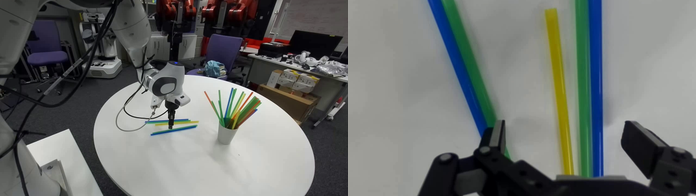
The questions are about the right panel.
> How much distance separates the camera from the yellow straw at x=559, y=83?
15.7 centimetres
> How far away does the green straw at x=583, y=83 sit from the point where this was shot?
15.6 centimetres
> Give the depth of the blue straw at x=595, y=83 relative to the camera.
15.6 centimetres
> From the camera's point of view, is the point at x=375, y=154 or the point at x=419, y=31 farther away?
the point at x=375, y=154
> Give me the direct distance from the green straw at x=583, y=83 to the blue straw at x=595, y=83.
0.9 centimetres
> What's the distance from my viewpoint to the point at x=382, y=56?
14.8 centimetres
